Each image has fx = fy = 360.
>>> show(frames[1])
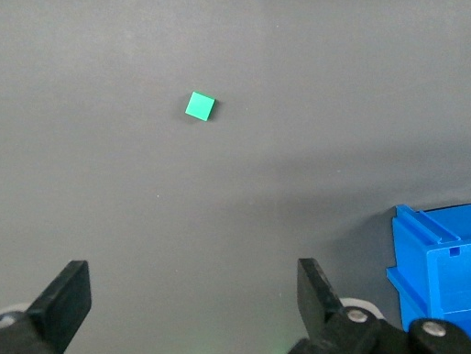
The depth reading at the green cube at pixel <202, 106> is 55 cm.
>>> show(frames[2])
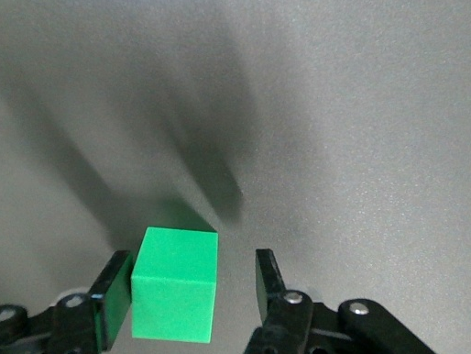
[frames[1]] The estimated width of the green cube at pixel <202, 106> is 4 cm.
